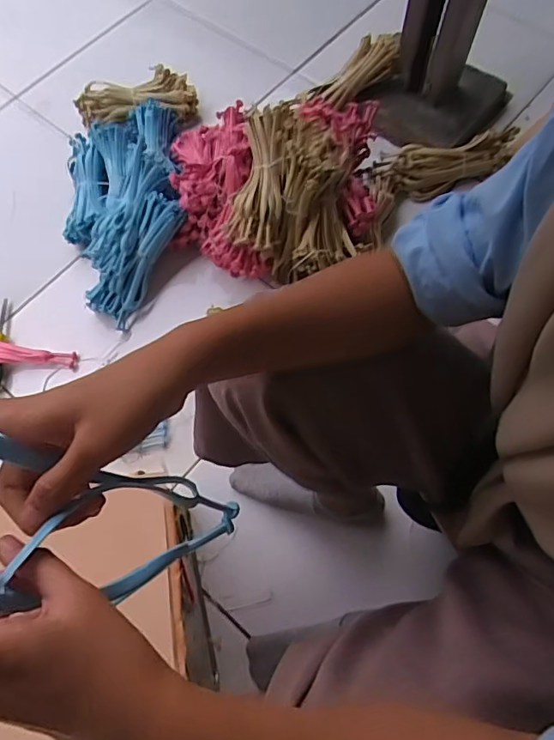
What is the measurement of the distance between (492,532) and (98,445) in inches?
13.45

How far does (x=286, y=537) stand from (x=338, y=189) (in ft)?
1.609

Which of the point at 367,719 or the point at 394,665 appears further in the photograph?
the point at 394,665

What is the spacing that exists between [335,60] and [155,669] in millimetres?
1102

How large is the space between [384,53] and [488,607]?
2.749ft

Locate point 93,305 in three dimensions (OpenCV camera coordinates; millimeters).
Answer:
(-289, -102, 815)

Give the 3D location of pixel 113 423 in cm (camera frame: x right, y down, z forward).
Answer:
(-7.9, 2.6, 25.0)

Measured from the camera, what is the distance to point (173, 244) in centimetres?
81.8

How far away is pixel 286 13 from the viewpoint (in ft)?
4.663

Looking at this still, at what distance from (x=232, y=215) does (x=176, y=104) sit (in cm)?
33.7

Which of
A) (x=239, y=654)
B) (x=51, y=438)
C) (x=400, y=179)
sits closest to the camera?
(x=51, y=438)

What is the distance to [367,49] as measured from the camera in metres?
0.852

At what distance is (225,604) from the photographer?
0.665m

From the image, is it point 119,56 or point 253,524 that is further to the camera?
point 119,56

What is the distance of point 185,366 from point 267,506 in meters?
0.457

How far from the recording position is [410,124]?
2.964ft

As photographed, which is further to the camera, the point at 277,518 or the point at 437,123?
the point at 437,123

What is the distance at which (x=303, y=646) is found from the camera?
0.379 m

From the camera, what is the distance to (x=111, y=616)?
236 mm

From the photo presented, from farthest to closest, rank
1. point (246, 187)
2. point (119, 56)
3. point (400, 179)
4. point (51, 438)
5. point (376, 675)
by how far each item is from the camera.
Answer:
point (119, 56) → point (400, 179) → point (246, 187) → point (376, 675) → point (51, 438)

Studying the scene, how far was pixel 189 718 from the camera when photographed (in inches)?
8.96

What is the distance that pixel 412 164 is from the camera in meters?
0.835

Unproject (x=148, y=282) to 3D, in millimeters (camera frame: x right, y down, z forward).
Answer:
(-200, -136, 807)
